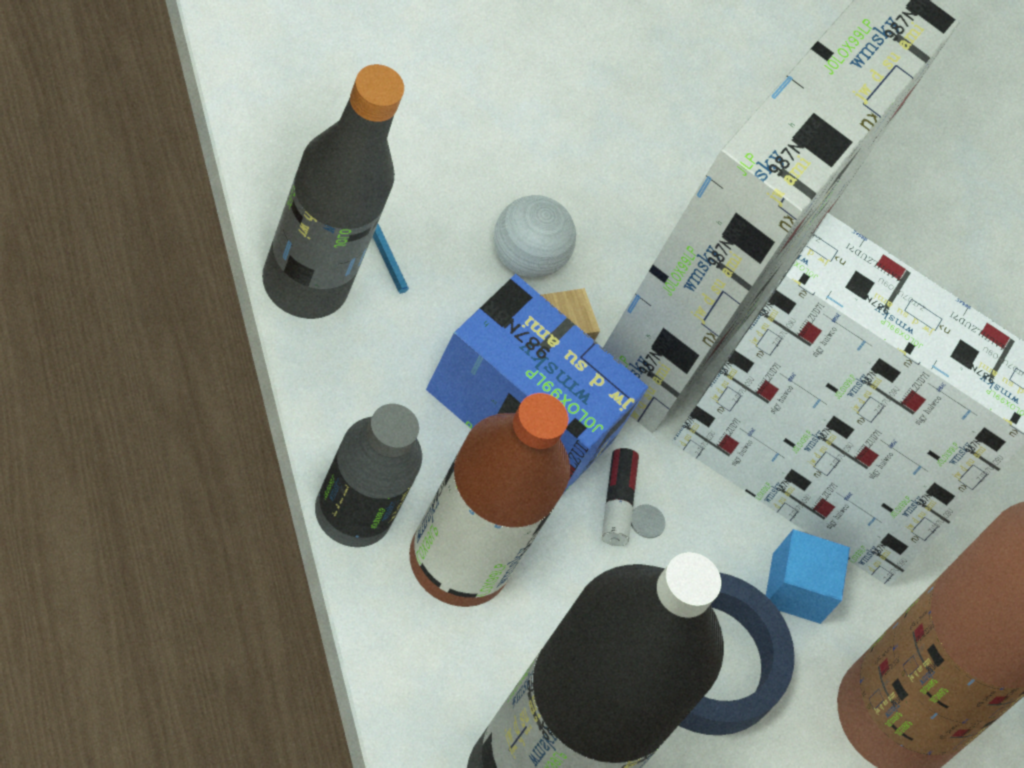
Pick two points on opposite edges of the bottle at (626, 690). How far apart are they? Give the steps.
Actual size: about 8.5 cm
Opposite edges: (550, 637), (677, 726)
Apparent size = sqrt((677 - 550)^2 + (726 - 637)^2) = 155 px
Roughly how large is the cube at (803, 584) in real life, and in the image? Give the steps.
Actual size: about 5.5 cm
Opposite edges: (794, 615), (819, 537)
Apparent size = sqrt((819 - 794)^2 + (615 - 537)^2) = 82 px
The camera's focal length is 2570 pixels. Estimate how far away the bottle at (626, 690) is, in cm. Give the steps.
Depth = focal length * actual size / apparent size = 2570 * 8.5 / 155 = 140.9 cm
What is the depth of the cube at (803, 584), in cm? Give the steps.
Depth = focal length * actual size / apparent size = 2570 * 5.5 / 82 = 172.4 cm
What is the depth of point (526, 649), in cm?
164.1
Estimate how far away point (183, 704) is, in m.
2.399
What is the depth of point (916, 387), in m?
1.568
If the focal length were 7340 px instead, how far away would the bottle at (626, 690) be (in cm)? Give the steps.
Depth = focal length * actual size / apparent size = 7340 * 8.5 / 155 = 402.5 cm
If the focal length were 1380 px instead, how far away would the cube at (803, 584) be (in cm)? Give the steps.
Depth = focal length * actual size / apparent size = 1380 * 5.5 / 82 = 92.6 cm
